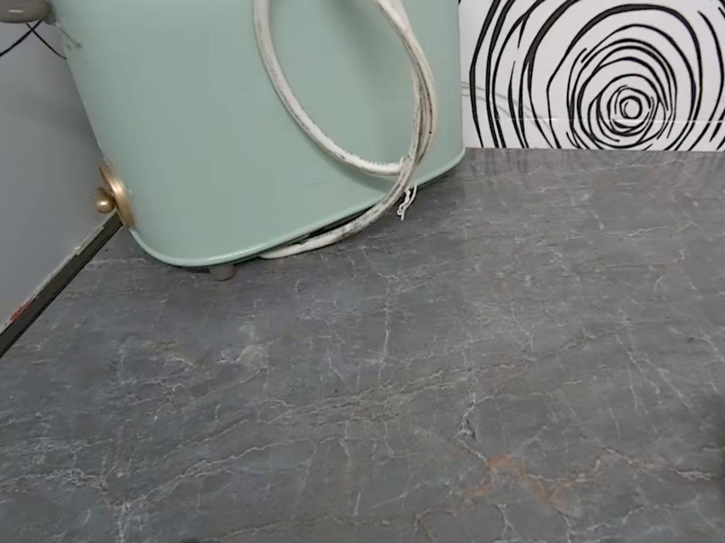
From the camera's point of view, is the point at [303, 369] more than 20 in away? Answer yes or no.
no

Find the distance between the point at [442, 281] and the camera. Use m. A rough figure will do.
0.34 m

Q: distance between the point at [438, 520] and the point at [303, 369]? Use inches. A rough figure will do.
4 in

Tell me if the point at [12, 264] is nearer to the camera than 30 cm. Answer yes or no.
no

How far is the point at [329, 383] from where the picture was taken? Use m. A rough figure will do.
0.29 m

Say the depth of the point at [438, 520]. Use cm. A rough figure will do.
23 cm

